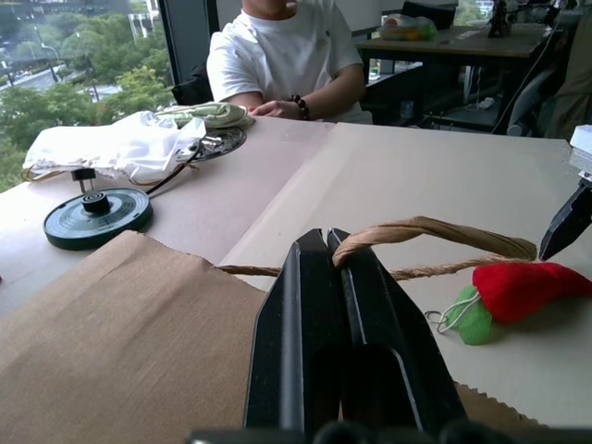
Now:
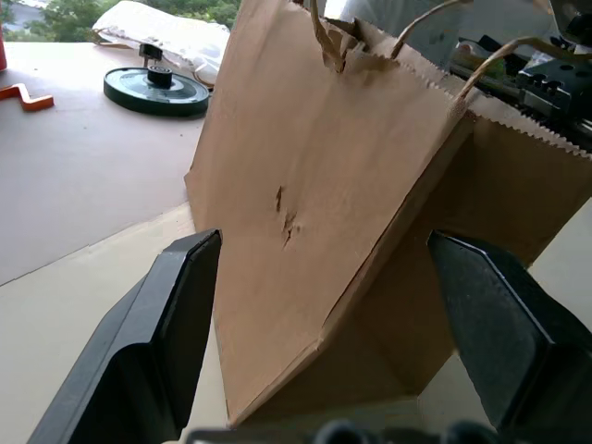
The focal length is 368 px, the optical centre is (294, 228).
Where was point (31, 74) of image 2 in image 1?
out of view
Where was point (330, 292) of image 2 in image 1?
out of view
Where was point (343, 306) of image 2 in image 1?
out of view
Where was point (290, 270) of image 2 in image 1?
out of view
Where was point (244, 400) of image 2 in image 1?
out of view
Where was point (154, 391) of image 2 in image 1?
on the gripper
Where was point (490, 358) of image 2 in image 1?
on the gripper
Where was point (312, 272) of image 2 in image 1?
out of view
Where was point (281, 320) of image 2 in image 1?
out of view
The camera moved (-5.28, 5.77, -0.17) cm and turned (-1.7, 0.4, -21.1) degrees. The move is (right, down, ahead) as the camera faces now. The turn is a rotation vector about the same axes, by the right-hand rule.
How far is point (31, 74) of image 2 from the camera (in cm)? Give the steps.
Match in image 1: out of view, so can't triangulate
Depth ≈ 42.5 cm
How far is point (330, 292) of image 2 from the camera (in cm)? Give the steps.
Match in image 1: out of view, so can't triangulate
Depth ≈ 11.2 cm
